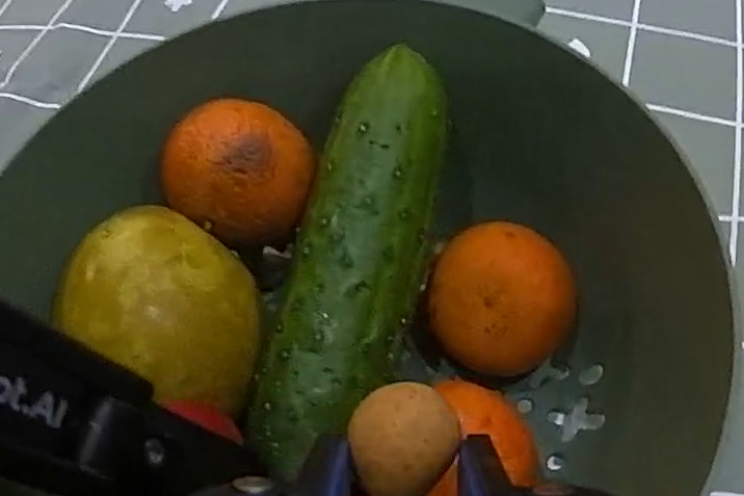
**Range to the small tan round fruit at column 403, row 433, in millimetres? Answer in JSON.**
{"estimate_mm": 139}

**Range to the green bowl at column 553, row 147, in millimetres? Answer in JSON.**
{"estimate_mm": 214}

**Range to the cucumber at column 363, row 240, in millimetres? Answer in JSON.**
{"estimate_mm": 205}

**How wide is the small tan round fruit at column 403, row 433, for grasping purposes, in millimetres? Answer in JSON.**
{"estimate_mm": 22}

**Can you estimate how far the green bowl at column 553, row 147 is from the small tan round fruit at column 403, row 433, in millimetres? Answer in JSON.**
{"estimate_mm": 107}

